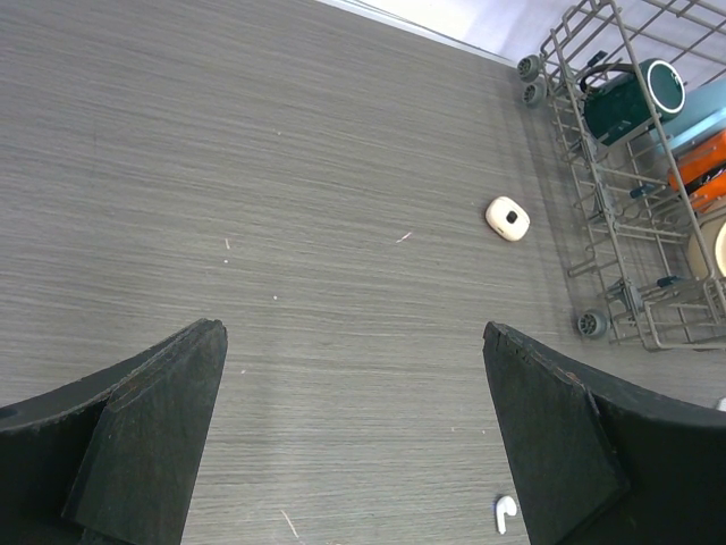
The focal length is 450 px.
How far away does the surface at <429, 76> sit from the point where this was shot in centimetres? 59.7 centimetres
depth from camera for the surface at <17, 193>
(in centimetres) 36.4 centimetres
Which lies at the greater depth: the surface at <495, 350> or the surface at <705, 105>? the surface at <705, 105>
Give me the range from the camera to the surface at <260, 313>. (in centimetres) 39.9 centimetres
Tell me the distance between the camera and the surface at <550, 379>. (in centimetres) 9.7 centimetres
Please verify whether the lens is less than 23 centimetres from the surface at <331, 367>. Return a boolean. false
